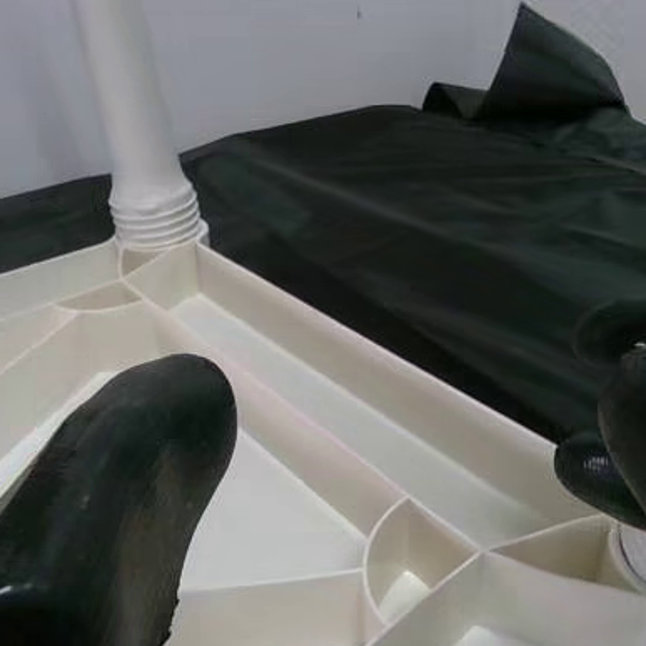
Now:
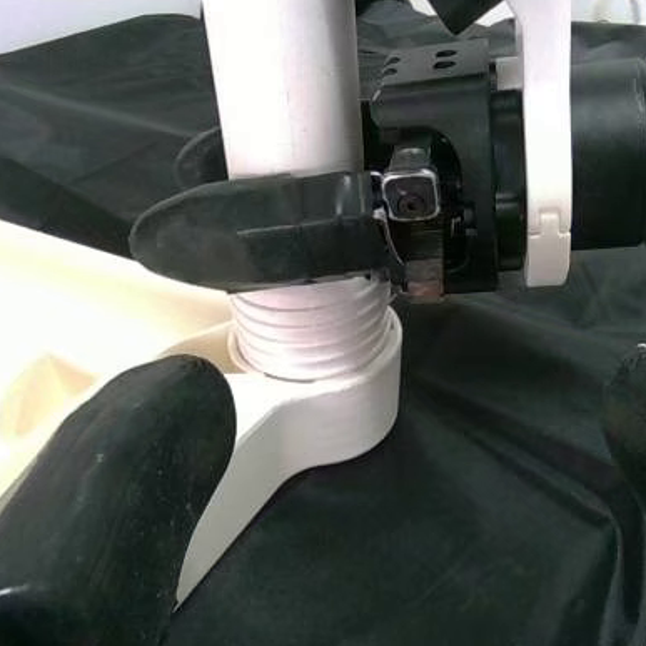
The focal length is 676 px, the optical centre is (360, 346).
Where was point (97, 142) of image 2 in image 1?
[350, 227]
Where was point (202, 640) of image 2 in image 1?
out of view
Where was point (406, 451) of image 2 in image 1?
out of view
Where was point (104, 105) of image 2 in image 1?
[349, 190]
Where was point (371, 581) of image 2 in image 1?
out of view
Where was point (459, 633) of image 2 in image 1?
out of view
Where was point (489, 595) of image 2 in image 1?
out of view
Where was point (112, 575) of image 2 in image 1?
on the gripper
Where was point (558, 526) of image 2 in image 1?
out of view
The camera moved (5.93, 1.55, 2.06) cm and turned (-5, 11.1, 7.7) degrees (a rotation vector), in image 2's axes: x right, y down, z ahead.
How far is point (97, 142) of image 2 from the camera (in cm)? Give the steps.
Same point in image 1: (350, 227)
Lens distortion: small
Corrected for the turn = (350, 227) rotated by (5, -11.1, -7.7) degrees = (195, 173)
Shift in x = 195 - 97 = 98 px
Pixels from centre = 195 - 360 = -165 px
Depth = (focal length * move right - pixels from centre * move ahead) / shift = (676 * 5.93 - (-165) * 2.06) / 98 = (4008.68 - (-339.9)) / 98 = 4348.58 / 98 = 44.4 cm
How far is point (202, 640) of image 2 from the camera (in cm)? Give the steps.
Same point in image 1: out of view, so can't triangulate
Estimated depth: about 17.7 cm
